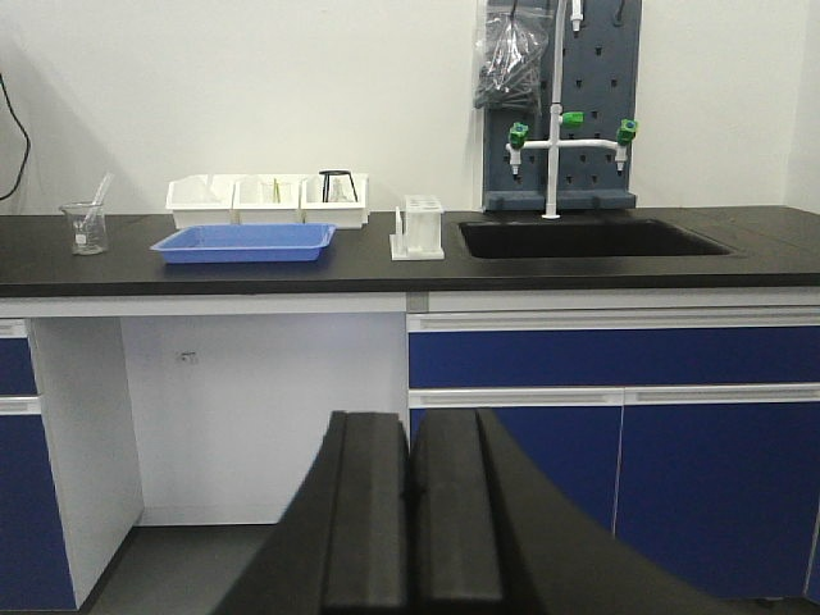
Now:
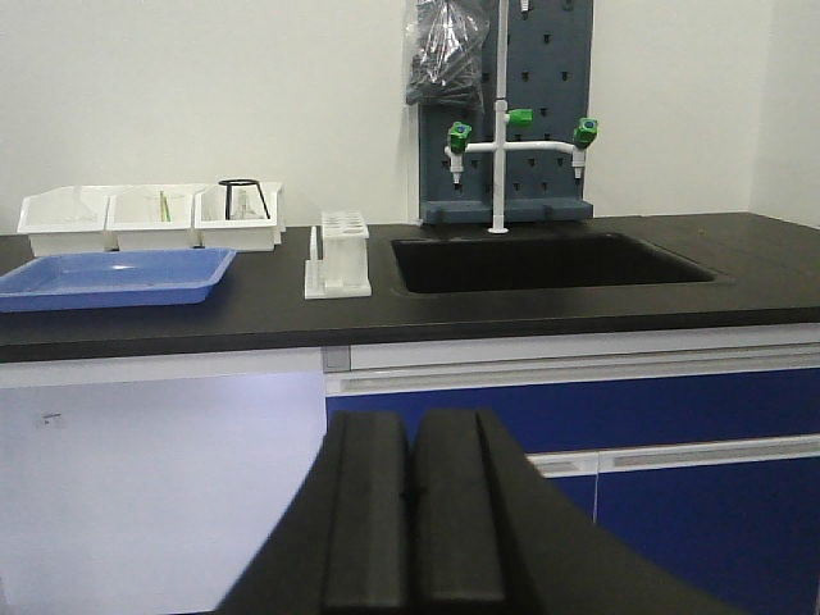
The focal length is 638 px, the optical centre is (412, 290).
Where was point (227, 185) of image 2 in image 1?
[325, 174]
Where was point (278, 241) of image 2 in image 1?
[365, 221]
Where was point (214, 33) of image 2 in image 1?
[317, 50]
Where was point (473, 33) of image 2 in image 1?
[533, 47]
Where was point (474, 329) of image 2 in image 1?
[526, 283]
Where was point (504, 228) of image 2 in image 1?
[556, 214]
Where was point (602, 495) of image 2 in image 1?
[627, 424]
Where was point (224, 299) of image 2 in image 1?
[331, 259]
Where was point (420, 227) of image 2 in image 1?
[483, 213]
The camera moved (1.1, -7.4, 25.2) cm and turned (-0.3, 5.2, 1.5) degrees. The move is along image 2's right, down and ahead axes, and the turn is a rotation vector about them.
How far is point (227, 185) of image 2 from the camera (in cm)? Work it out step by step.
Same point in image 1: (325, 174)
Lens distortion: small
With the camera's turn undone = (325, 174) rotated by (0.3, -5.2, -1.5) degrees = (262, 172)
Parallax in x = 262 − 227 = 35 px
Pixels from centre = 262 − 412 = -150 px
Depth = (focal length × move right − pixels from centre × move ahead) ÷ parallax = (638 × 1.1 − (-150) × 25.2) ÷ 35 = (701.8 − (-3780)) ÷ 35 = 4481.8 ÷ 35 = 128.1 cm
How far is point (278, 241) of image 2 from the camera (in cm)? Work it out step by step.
Same point in image 1: (365, 221)
Lens distortion: small
With the camera's turn undone = (365, 221) rotated by (0.3, -5.2, -1.5) degrees = (304, 219)
Parallax in x = 304 − 278 = 26 px
Pixels from centre = 304 − 412 = -108 px
Depth = (focal length × move right − pixels from centre × move ahead) ÷ parallax = (638 × 1.1 − (-108) × 25.2) ÷ 26 = (701.8 − (-2721.6)) ÷ 26 = 3423.4 ÷ 26 = 131.7 cm
